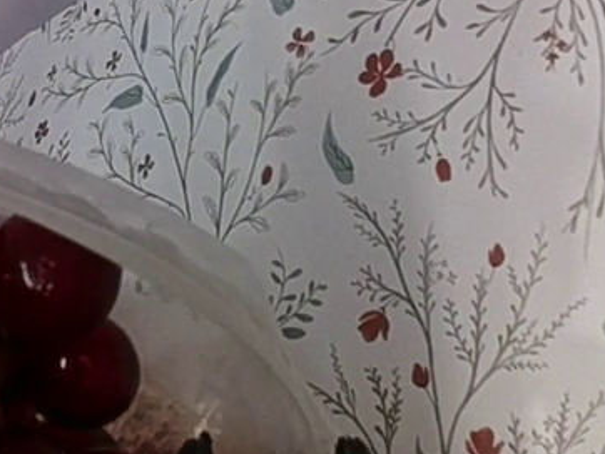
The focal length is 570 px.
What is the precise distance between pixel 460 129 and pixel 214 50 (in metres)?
0.139

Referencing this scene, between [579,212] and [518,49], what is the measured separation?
63mm

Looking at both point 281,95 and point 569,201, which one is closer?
point 569,201

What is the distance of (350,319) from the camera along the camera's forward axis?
20.4 centimetres

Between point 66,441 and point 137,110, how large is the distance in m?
0.243

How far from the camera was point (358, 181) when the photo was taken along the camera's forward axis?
21.4 cm

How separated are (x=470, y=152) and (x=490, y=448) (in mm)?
99

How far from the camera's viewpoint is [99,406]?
0.086 m

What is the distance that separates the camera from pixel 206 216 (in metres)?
0.253

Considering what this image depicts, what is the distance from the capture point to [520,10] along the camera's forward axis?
0.620ft

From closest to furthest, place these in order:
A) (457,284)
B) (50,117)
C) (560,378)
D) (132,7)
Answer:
(560,378) < (457,284) < (132,7) < (50,117)

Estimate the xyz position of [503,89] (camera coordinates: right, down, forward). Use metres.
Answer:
(0.071, -0.047, 0.188)

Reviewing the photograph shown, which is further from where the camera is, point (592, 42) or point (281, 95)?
point (281, 95)

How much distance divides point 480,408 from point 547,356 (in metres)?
0.027

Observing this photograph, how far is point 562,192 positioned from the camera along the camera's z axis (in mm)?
171

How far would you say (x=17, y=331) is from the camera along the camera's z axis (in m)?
0.079

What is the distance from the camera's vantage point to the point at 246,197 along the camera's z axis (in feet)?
0.796

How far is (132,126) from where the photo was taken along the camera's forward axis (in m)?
0.298

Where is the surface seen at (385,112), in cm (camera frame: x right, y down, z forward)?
(3.2, -4.4, 21.4)

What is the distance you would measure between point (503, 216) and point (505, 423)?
6.7 cm

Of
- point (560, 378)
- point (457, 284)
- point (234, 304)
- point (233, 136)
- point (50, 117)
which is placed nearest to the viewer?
point (560, 378)

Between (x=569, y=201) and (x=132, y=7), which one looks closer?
(x=569, y=201)

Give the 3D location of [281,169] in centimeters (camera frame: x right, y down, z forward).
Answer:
(-0.9, -2.4, 23.5)
